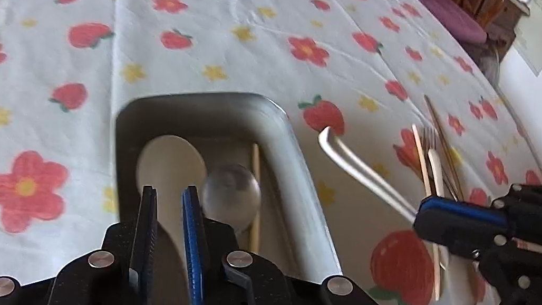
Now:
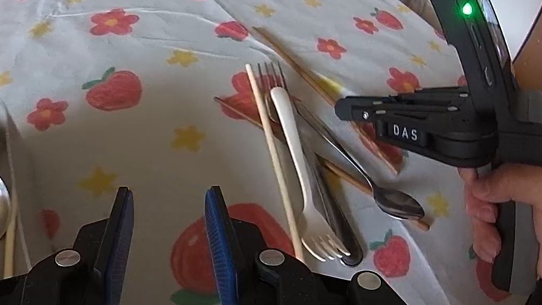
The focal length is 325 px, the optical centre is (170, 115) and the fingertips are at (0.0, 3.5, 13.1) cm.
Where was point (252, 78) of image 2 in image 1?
[417, 137]
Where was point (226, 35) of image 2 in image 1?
[393, 92]
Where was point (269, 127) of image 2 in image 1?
[427, 180]
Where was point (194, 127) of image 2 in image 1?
[382, 165]
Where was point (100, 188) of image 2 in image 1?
[326, 199]
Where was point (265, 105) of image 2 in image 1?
[425, 161]
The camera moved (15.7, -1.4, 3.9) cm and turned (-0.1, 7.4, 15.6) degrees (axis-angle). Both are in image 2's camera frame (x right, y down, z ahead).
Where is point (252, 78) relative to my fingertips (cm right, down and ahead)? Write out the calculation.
Match in image 1: (417, 137)
Lens distortion: too large to triangulate
Depth by eye ≈ 26.8 cm
Right of the camera ≈ 6.9 cm
Down from the camera ≈ -3.2 cm
Offset = (right, down, depth) − fingertips = (6.9, -3.2, 26.8) − (0.0, 3.5, 13.1) = (6.9, -6.7, 13.7) cm
Between the fingers? no
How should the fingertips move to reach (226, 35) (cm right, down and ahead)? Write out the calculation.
Match in image 1: (393, 92)
Lens distortion: too large to triangulate
Depth by eye ≈ 32.7 cm
Right of the camera ≈ 5.9 cm
Down from the camera ≈ -8.4 cm
Offset = (right, down, depth) − fingertips = (5.9, -8.4, 32.7) − (0.0, 3.5, 13.1) = (5.9, -11.9, 19.6) cm
Between the fingers? no
